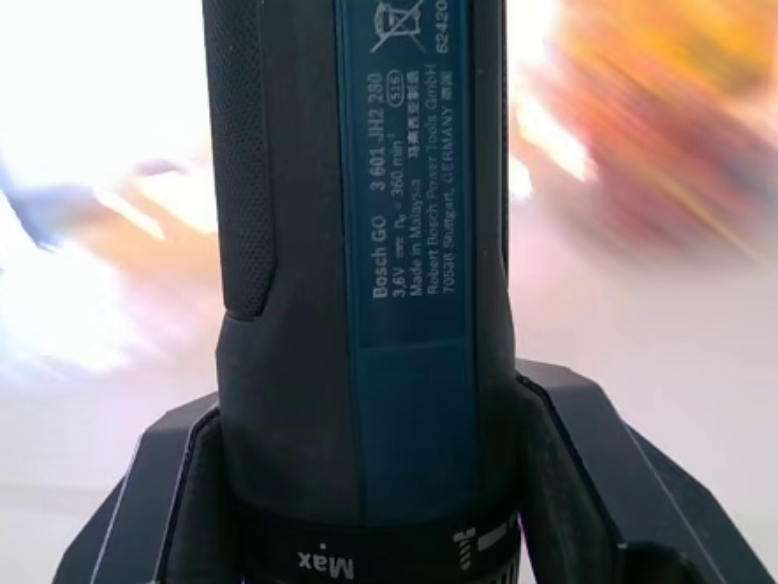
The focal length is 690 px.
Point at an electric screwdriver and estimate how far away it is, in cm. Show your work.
Position in the image: (365, 356)
Edge pixels: (223, 322), (508, 313)
Apparent size = √((508 - 223)² + (322 - 313)²) = 285 px
Actual size ≈ 3.1 cm
Depth = focal length × actual size / apparent size = 690 × 3.1 / 285 = 7.5 cm
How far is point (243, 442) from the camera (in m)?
0.078
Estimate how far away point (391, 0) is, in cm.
6.3
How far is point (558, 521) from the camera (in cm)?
7.1
